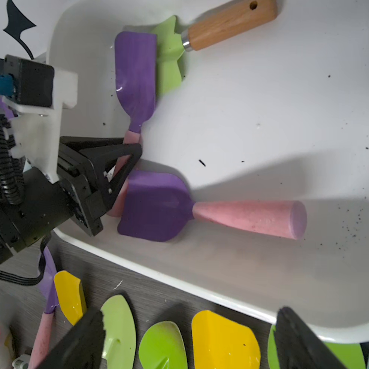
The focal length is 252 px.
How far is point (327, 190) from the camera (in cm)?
19.8
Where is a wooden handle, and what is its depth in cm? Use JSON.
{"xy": [230, 20], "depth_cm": 22.0}
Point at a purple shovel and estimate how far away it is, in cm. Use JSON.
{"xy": [136, 74], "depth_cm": 28.6}
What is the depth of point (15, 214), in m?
0.20
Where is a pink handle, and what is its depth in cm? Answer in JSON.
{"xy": [252, 218], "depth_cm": 20.9}
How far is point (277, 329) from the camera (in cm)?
9.3
